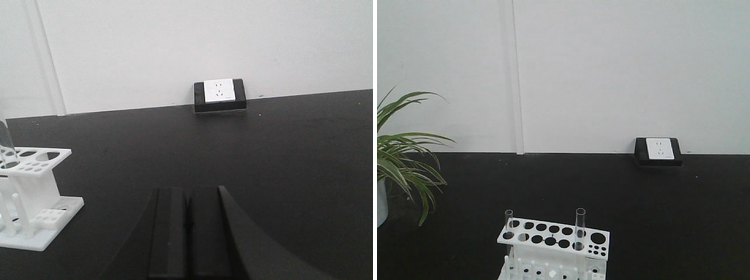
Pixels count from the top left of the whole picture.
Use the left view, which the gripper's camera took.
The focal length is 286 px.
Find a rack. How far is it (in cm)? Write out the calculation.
Pixel: (29, 193)
Endpoints: (42, 147), (42, 250)
Apparent span = 250 - 147 = 103 px
True span ~ 14.3 cm
Depth = focal length * true span / apparent span = 286 * 14.3 / 103 = 39.7 cm
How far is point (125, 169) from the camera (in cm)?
53.6
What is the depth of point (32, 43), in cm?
85.6
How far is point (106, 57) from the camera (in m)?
0.87
